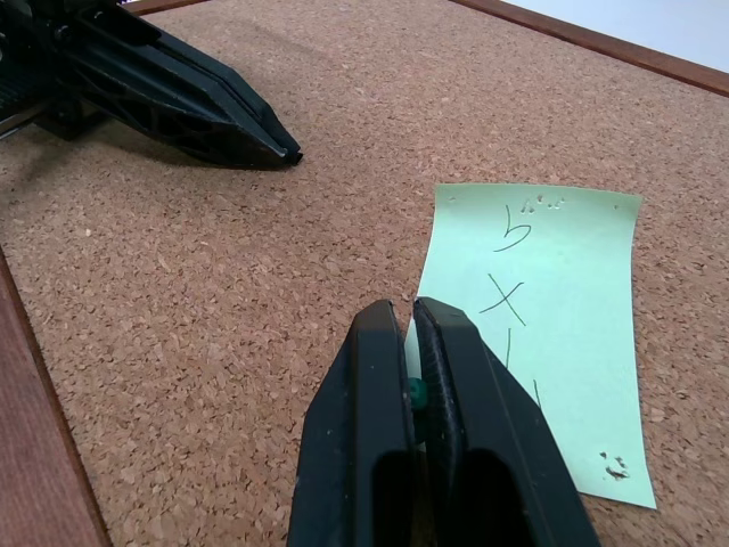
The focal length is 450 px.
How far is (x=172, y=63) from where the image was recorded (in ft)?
0.45

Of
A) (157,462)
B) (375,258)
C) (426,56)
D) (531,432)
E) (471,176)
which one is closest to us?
(531,432)

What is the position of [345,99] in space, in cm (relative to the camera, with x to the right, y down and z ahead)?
(-0.4, -7.1, 18.2)

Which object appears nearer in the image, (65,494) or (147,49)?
(65,494)

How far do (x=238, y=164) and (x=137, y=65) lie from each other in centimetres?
4.1

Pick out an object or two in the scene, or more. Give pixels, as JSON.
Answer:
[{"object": "green pushpin", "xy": [417, 392]}]

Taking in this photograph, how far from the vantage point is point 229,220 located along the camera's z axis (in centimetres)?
13.2

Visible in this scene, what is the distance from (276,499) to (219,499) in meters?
0.01

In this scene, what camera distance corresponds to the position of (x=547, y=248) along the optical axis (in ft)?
0.40

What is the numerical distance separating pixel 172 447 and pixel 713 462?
0.342 ft

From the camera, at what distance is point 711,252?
0.12 m

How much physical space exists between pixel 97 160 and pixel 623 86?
0.698ft

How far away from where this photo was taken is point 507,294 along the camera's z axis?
112 millimetres

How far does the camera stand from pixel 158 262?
0.12m

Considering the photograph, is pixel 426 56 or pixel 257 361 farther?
pixel 426 56

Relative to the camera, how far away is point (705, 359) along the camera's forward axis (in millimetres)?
100

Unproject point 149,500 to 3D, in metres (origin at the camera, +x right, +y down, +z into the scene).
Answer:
(-0.037, 0.041, 0.081)

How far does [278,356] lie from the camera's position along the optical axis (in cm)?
10.1
